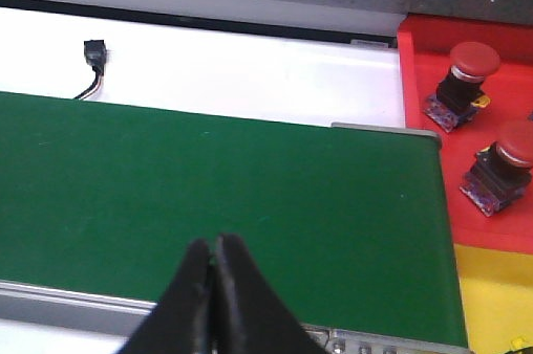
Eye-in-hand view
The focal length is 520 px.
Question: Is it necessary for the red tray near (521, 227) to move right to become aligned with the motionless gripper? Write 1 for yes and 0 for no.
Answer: 0

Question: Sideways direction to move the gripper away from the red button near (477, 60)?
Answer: Left

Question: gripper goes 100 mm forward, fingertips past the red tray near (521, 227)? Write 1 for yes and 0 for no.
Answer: 0

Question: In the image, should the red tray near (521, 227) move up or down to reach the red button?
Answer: Up

